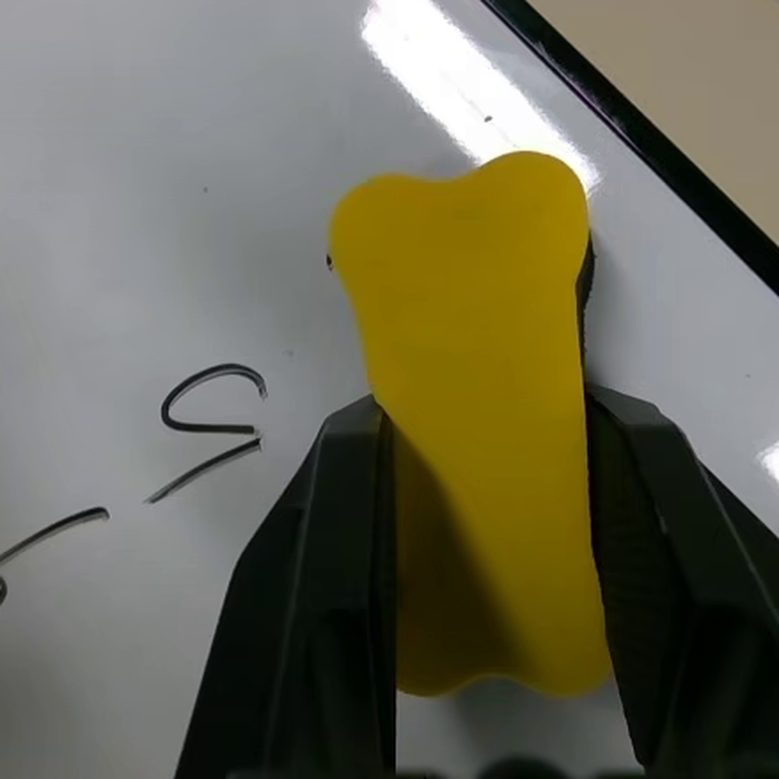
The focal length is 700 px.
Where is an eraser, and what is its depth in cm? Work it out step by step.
Location: (474, 458)
Opposite edges: (455, 177), (482, 679)
Apparent size = √((482 - 455)² + (679 - 177)²) = 503 px
Physical size ≈ 6.4 cm
Depth = focal length · physical size / apparent size = 700 · 6.4 / 503 = 8.9 cm
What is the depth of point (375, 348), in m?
0.092
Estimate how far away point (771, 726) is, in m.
0.060
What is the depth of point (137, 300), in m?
0.131
